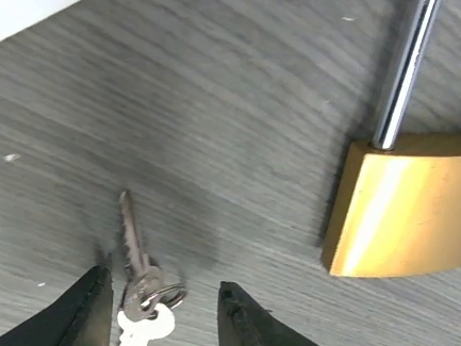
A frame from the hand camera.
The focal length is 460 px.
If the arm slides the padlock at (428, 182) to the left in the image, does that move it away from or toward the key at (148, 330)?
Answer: toward
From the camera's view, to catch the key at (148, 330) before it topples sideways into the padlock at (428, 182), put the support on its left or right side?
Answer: right
